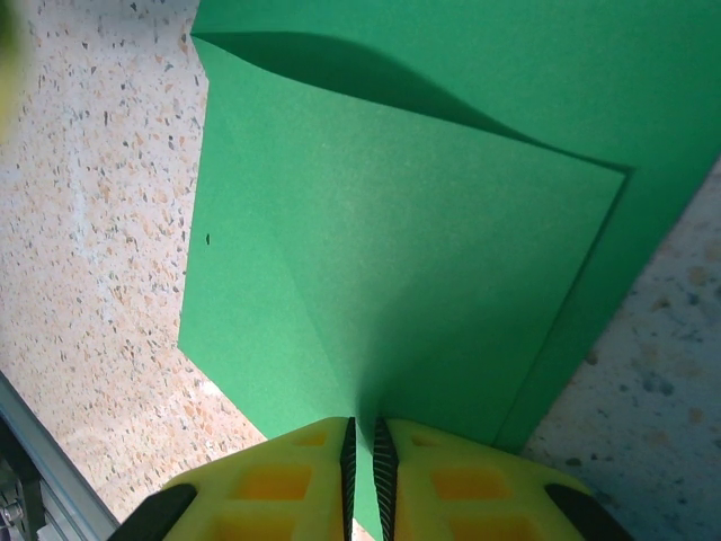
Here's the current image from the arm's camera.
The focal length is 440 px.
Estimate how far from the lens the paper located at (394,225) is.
around 0.079 m

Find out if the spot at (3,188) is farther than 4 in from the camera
yes

